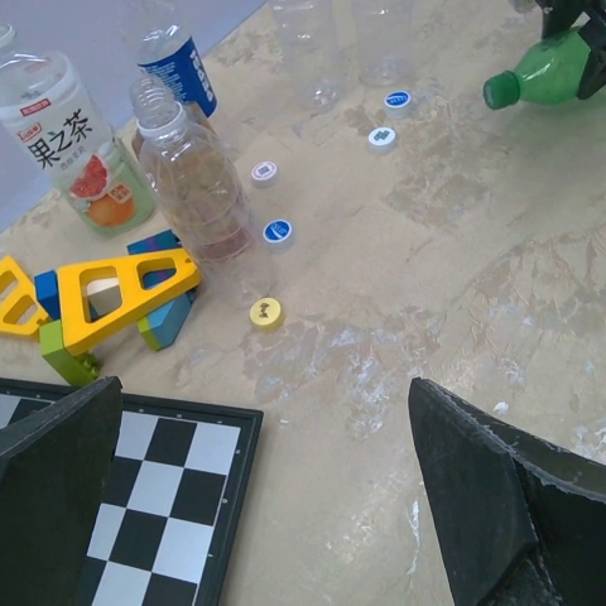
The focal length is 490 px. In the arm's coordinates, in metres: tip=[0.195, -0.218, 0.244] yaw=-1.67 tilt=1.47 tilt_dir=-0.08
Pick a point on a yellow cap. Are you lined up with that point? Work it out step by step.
Yellow cap: pixel (267, 312)
Where the gripper would land if lowered vertically: (363, 536)
Gap right in the picture ~ -0.066 m
Gap up in the picture ~ 0.184 m
Picture right, in the arm's axes = (cos(yaw), sin(yaw)) = (cos(-1.67), sin(-1.67)) = (-0.099, -0.995)
Picture up, in the arm's axes = (-sin(yaw), cos(yaw)) = (0.995, -0.099)
Move = gap right * picture right + gap up * picture up = -0.066 * (-0.099, -0.995) + 0.184 * (0.995, -0.099) = (0.190, 0.047) m
New position = tip + move = (0.195, -0.218) + (0.190, 0.047) = (0.385, -0.171) m
Distance to move = sqrt(0.190**2 + 0.047**2) = 0.196 m
Lined up (within 0.02 m)? 0.196 >= 0.02, so no
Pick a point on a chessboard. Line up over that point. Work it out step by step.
Chessboard: pixel (163, 535)
Where the gripper would land if lowered vertically: (363, 536)
Gap right in the picture ~ -0.136 m
Gap up in the picture ~ 0.004 m
Picture right, in the arm's axes = (cos(yaw), sin(yaw)) = (cos(-1.67), sin(-1.67)) = (-0.099, -0.995)
Picture up, in the arm's axes = (-sin(yaw), cos(yaw)) = (0.995, -0.099)
Move = gap right * picture right + gap up * picture up = -0.136 * (-0.099, -0.995) + 0.004 * (0.995, -0.099) = (0.017, 0.135) m
New position = tip + move = (0.195, -0.218) + (0.017, 0.135) = (0.212, -0.083) m
Distance to move = sqrt(0.017**2 + 0.135**2) = 0.136 m
Lined up already (within 0.02 m)? 0.136 >= 0.02, so no
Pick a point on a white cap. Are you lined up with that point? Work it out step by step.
White cap: pixel (381, 139)
Where the gripper would land if lowered vertically: (363, 536)
Gap right in the picture ~ 0.059 m
Gap up in the picture ~ 0.385 m
Picture right, in the arm's axes = (cos(yaw), sin(yaw)) = (cos(-1.67), sin(-1.67)) = (-0.099, -0.995)
Picture up, in the arm's axes = (-sin(yaw), cos(yaw)) = (0.995, -0.099)
Move = gap right * picture right + gap up * picture up = 0.059 * (-0.099, -0.995) + 0.385 * (0.995, -0.099) = (0.377, -0.097) m
New position = tip + move = (0.195, -0.218) + (0.377, -0.097) = (0.572, -0.315) m
Distance to move = sqrt(0.377**2 + (-0.097)**2) = 0.389 m
Lined up (within 0.02 m)? 0.389 >= 0.02, so no
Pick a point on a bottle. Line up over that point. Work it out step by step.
Bottle: pixel (43, 104)
Where the gripper would land if lowered vertically: (363, 536)
Gap right in the picture ~ -0.224 m
Gap up in the picture ~ 0.326 m
Picture right, in the arm's axes = (cos(yaw), sin(yaw)) = (cos(-1.67), sin(-1.67)) = (-0.099, -0.995)
Picture up, in the arm's axes = (-sin(yaw), cos(yaw)) = (0.995, -0.099)
Move = gap right * picture right + gap up * picture up = -0.224 * (-0.099, -0.995) + 0.326 * (0.995, -0.099) = (0.347, 0.191) m
New position = tip + move = (0.195, -0.218) + (0.347, 0.191) = (0.542, -0.027) m
Distance to move = sqrt(0.347**2 + 0.191**2) = 0.396 m
Lined up already (within 0.02 m)? 0.396 >= 0.02, so no
